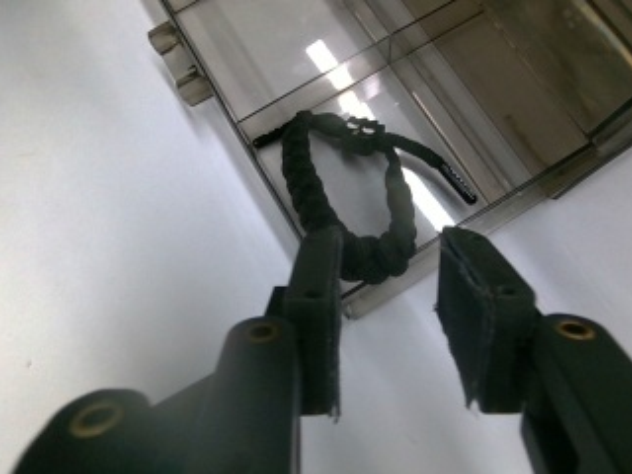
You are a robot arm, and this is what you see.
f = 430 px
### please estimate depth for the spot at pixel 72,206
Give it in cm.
17.4cm.

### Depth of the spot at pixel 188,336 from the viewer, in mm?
158mm.

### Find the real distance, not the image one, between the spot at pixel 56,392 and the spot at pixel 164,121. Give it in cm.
10.7cm.

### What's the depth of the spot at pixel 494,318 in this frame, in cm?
6.4cm.

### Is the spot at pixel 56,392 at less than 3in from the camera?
No.

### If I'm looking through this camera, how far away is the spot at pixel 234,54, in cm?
18.2cm.

